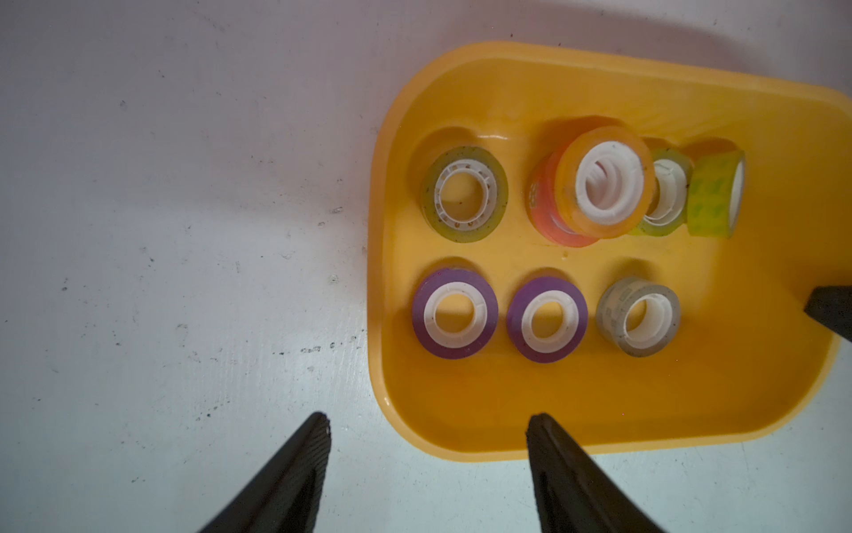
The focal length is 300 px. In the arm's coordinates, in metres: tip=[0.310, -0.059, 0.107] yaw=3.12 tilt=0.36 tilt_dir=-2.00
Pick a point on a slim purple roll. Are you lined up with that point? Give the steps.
Slim purple roll: at (445, 276)
Where the gripper would land: (404, 327)
Gap right in the picture ≈ 0.024 m
Gap up in the picture ≈ 0.031 m
Picture right, in the arm's axes = (cos(yaw), sin(yaw)) = (cos(3.12), sin(3.12)) = (-1.000, 0.022)
Picture up, in the arm's axes = (-sin(yaw), cos(yaw)) = (-0.022, -1.000)
Move = gap right × picture right + gap up × picture up = 0.024 × (-1.000, 0.022) + 0.031 × (-0.022, -1.000) = (-0.025, -0.030) m
Goal = tip + move = (0.310, -0.059) + (-0.025, -0.030) = (0.285, -0.089) m
Length of the move = √((-0.025)² + (-0.030)²) = 0.039 m
Lined up (within 0.02 m)? 0.039 ≥ 0.02, so no
